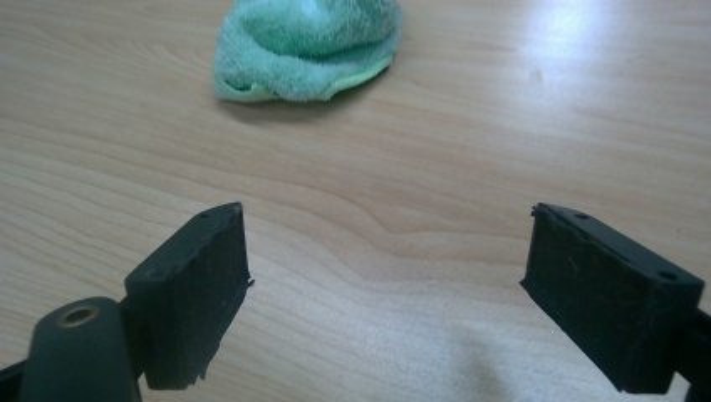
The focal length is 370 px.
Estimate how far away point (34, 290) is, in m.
0.162
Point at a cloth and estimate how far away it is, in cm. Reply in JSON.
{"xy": [306, 44], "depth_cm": 21.3}
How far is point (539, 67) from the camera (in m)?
0.227
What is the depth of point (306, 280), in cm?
15.3
